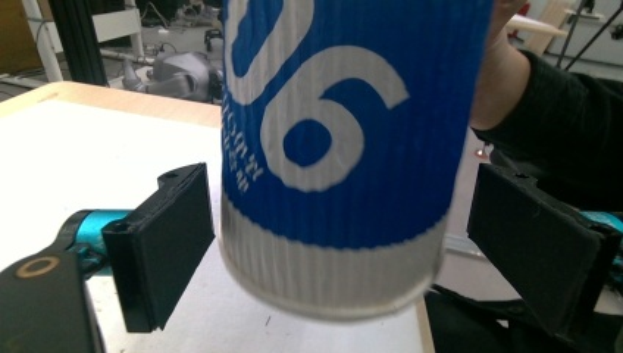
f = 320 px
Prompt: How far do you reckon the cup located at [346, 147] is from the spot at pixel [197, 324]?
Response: 20.6 cm

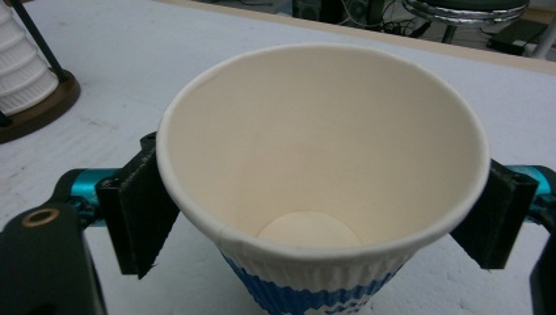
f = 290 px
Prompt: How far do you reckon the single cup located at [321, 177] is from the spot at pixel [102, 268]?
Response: 11.8 cm

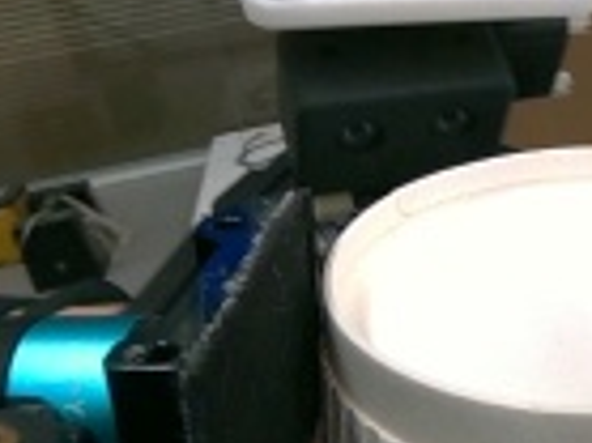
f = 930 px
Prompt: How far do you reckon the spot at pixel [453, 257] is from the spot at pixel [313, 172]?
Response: 8.0 cm

